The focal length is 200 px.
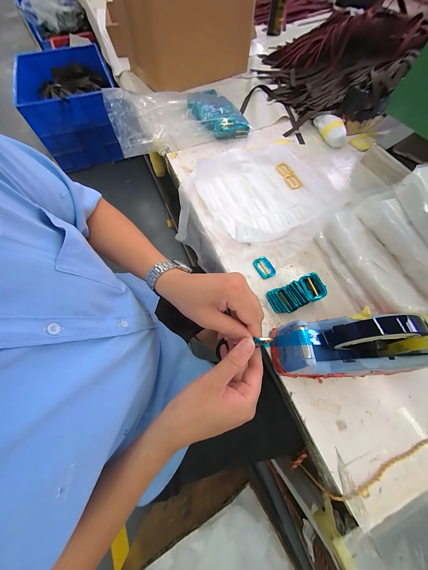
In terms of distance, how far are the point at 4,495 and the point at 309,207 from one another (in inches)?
22.12

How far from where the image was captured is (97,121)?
52.45 inches

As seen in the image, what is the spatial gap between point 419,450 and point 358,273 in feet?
0.834

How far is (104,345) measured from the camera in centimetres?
22.9

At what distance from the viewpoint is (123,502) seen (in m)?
0.210

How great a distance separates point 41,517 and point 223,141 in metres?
0.740

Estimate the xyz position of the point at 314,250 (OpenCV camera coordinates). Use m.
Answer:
(0.208, -0.071, 0.407)

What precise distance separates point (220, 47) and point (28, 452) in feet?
3.908

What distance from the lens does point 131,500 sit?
0.211 meters

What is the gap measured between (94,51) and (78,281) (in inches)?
99.99

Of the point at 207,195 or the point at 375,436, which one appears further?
the point at 207,195

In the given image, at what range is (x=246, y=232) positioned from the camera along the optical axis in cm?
38.8

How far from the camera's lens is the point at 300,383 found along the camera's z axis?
306mm

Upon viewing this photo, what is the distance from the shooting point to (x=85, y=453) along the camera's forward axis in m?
0.179

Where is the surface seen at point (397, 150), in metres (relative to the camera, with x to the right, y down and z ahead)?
(0.426, -0.312, 0.458)

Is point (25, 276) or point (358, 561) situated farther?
point (358, 561)

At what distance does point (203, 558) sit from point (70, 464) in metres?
0.674

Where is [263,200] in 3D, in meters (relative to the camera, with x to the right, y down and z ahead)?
(0.115, -0.196, 0.459)

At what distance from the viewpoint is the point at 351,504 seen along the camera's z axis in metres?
0.246

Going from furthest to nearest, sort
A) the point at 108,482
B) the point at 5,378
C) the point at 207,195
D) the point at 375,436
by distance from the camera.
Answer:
1. the point at 207,195
2. the point at 375,436
3. the point at 108,482
4. the point at 5,378

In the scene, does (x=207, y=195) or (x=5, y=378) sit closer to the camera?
(x=5, y=378)

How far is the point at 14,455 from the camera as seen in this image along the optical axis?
5.47 inches

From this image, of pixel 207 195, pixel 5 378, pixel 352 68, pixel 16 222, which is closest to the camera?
pixel 5 378
